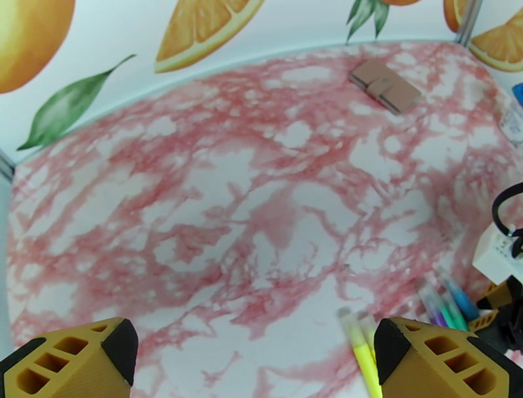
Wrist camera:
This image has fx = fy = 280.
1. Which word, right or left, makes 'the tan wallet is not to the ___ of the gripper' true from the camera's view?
Left
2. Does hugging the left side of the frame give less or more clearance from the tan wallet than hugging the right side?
More
